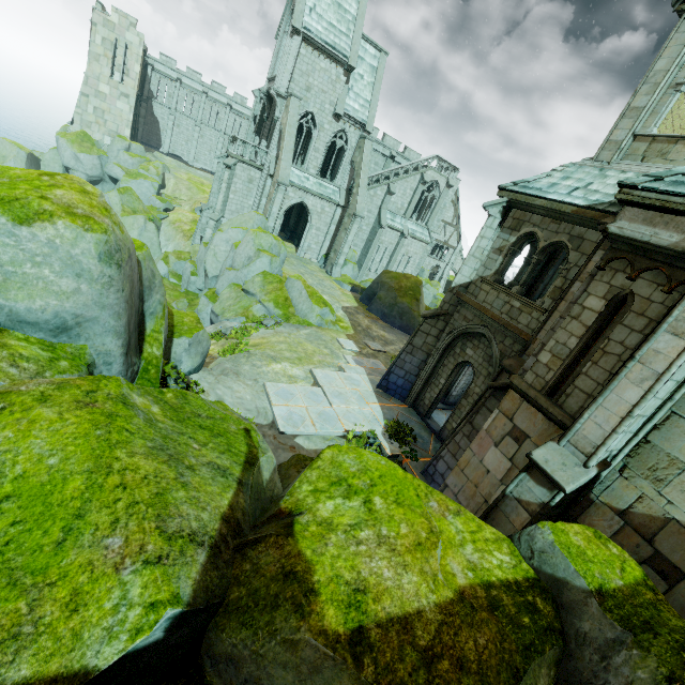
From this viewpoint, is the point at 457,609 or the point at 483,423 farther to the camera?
the point at 483,423

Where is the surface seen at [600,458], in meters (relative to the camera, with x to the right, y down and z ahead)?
(4.35, 1.96, 5.77)

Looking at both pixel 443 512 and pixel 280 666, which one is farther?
pixel 443 512

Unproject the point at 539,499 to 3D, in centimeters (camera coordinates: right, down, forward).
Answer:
(350, 278, 607)

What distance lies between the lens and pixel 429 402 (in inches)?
521

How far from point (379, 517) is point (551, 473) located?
4.36 metres

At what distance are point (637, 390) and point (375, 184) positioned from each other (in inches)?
1300

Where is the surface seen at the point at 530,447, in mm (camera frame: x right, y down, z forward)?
(4053, 2275, 7391)

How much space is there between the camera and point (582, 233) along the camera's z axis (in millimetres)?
9227

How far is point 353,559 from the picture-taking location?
263 centimetres

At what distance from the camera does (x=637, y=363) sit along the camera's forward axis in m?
5.48

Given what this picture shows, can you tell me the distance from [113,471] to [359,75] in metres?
35.7

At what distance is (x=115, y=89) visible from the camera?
39594mm

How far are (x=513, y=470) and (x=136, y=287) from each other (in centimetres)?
843

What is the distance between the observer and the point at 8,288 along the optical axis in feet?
13.0

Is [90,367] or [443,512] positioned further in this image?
[90,367]

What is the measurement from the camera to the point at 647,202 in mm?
6059

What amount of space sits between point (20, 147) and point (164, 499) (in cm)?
5109

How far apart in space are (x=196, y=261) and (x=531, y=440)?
30175 mm

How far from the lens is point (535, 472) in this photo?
6227 millimetres

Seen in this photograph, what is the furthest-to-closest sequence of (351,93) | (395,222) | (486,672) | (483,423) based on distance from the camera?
(395,222)
(351,93)
(483,423)
(486,672)

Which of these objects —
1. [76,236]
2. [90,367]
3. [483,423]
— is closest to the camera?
[76,236]

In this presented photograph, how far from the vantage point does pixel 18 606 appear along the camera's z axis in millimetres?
1785
